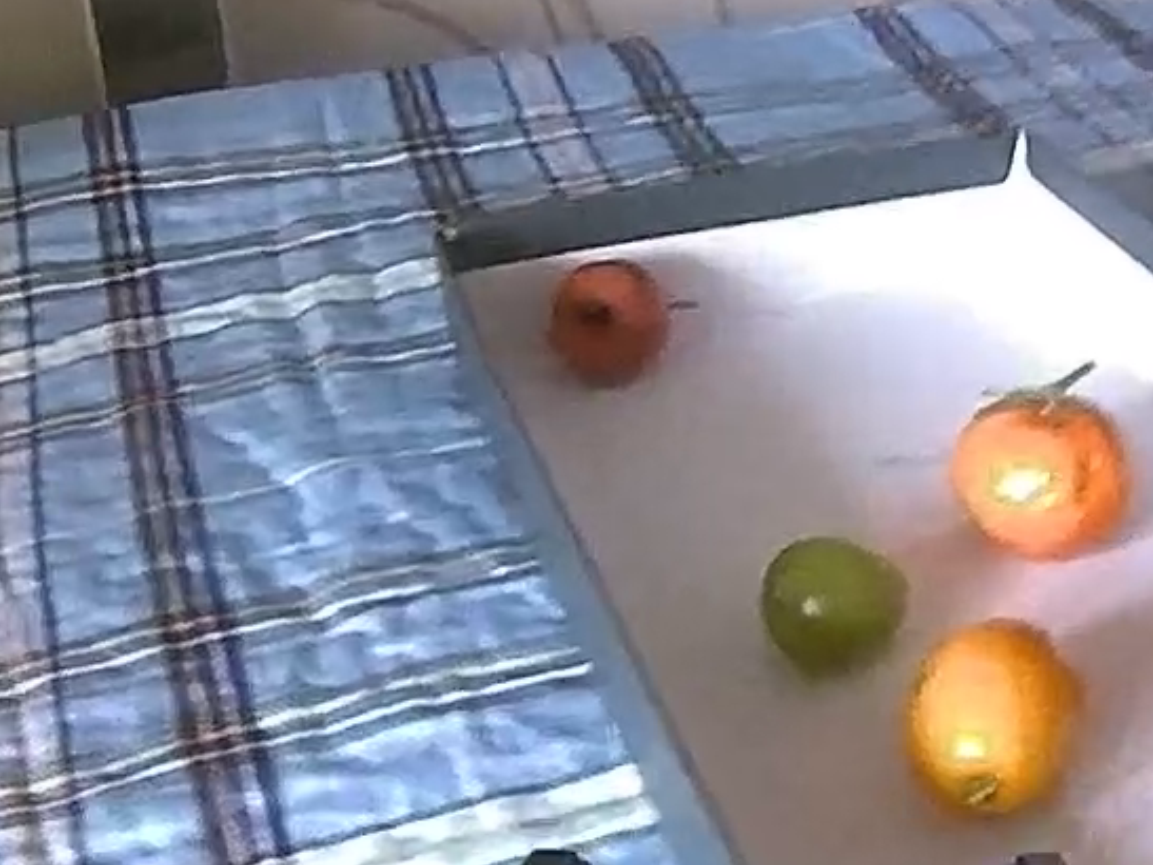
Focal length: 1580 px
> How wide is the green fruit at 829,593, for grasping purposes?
2.8 cm.
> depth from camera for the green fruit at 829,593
30.8 cm.
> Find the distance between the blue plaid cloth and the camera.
38.5 cm.
